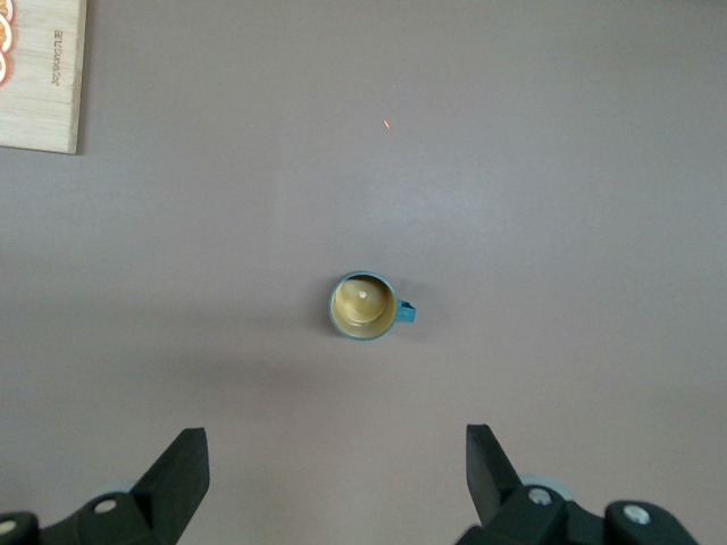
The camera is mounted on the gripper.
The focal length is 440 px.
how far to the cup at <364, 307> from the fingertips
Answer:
Close to 448 mm.
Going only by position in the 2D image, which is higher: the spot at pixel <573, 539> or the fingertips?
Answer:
The fingertips are higher in the 2D image.
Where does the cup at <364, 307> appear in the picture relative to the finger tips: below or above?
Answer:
The cup at <364, 307> appears above the finger tips in the picture.
